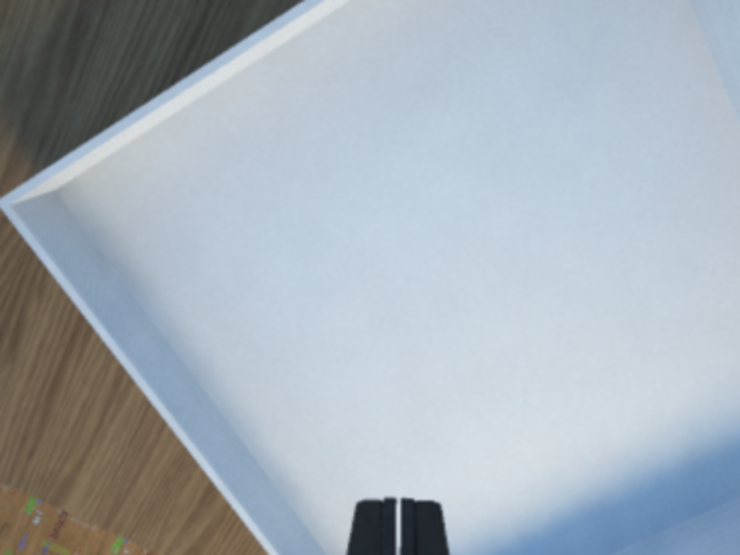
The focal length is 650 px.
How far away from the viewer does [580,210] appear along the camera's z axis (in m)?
0.297

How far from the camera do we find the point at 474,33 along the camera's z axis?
0.277m

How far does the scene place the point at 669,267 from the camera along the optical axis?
11.91 inches

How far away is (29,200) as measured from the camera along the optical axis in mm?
286

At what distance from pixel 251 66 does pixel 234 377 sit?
150mm

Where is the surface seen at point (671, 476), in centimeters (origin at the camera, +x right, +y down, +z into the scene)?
(15.9, 10.5, 33.6)

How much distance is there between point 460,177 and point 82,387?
8.64 inches

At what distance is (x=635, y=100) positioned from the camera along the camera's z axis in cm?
28.1

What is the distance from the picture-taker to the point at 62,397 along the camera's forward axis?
0.343 metres

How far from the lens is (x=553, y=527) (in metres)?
0.349

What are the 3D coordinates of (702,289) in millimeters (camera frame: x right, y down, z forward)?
(159, 6, 305)

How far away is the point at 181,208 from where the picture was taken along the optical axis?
307mm
